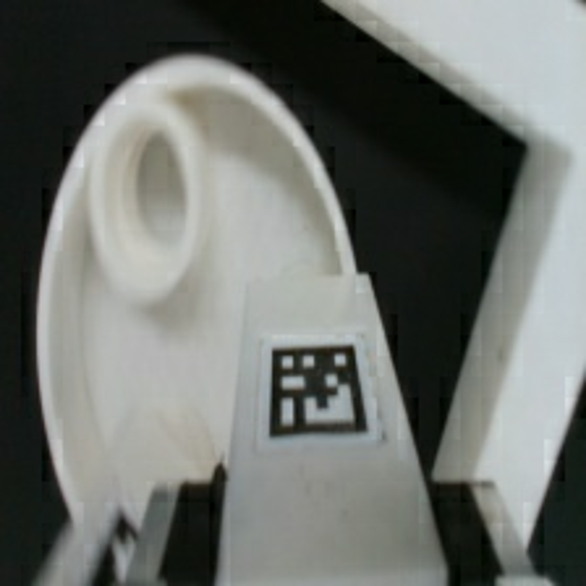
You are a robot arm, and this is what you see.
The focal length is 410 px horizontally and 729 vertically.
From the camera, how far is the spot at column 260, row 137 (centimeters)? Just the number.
14.6
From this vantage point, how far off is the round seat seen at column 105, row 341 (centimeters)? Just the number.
16.4
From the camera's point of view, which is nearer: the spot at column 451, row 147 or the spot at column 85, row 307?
spot at column 451, row 147
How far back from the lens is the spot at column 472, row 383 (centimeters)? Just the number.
14.0
